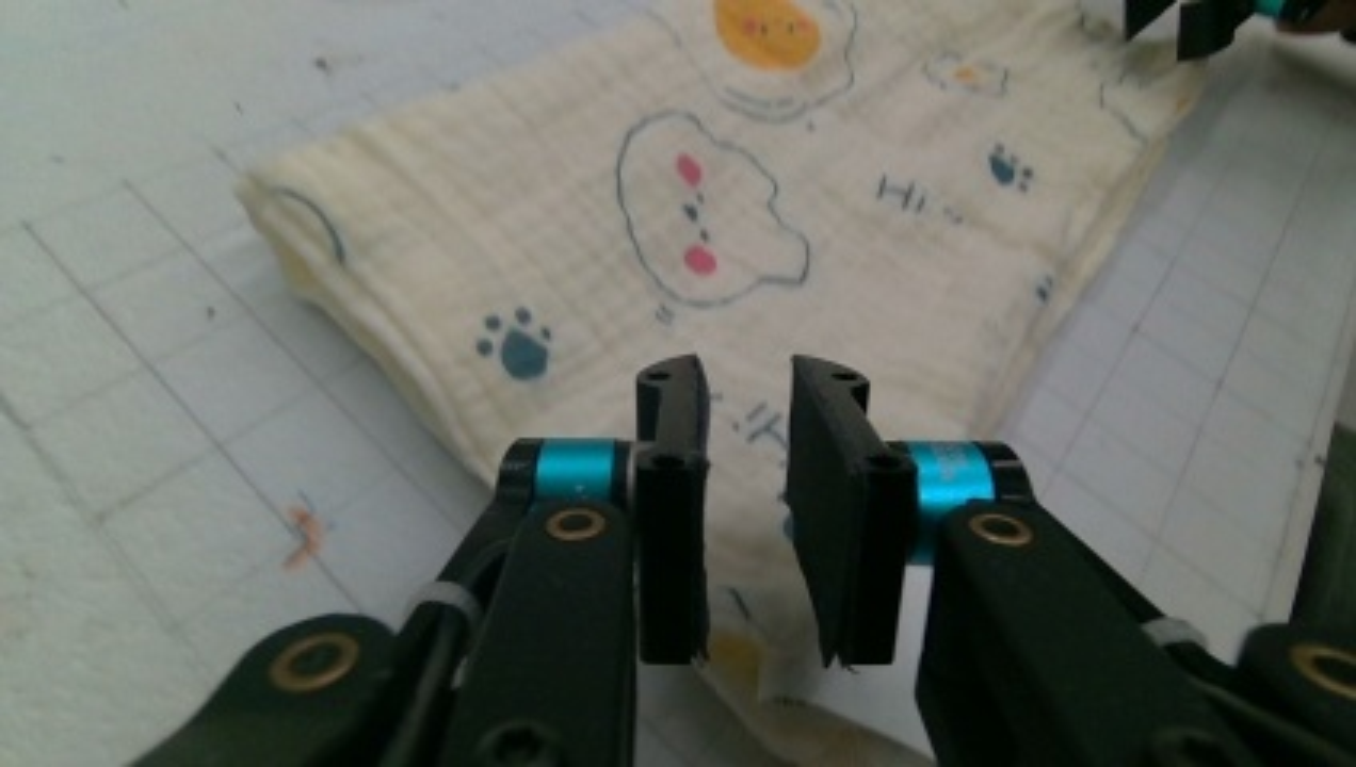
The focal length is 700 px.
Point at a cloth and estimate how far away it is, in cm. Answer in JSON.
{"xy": [775, 180], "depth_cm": 18.5}
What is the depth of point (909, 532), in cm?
7.2
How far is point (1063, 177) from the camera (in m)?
0.21
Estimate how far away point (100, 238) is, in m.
0.14
